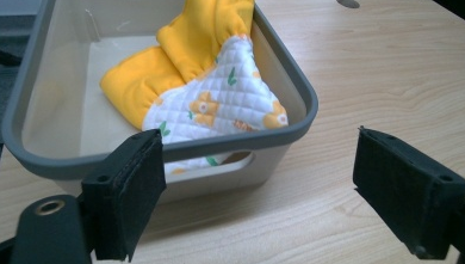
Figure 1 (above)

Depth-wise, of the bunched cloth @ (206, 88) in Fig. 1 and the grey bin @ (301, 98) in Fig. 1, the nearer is the grey bin.
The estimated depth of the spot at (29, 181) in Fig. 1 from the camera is 21 centimetres.
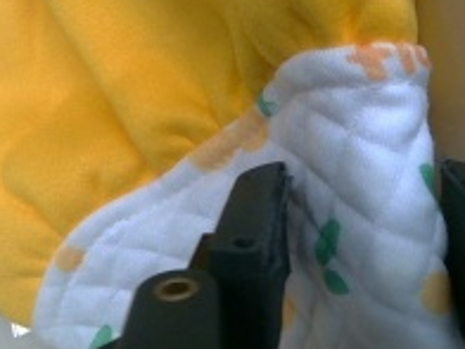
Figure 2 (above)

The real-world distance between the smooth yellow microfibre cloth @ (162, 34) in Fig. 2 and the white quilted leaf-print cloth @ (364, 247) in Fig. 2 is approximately 7 centimetres.
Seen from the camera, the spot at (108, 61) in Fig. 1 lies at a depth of 31 centimetres.
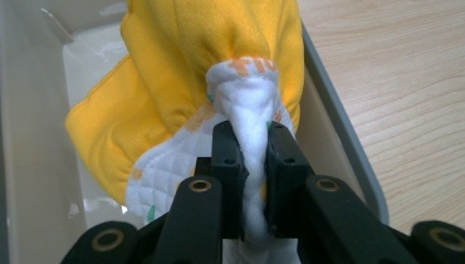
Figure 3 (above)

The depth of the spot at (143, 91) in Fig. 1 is 24 centimetres.
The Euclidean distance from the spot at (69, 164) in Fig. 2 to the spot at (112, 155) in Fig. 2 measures 1 centimetre.
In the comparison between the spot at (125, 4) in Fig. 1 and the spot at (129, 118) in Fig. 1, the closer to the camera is the spot at (129, 118) in Fig. 1.
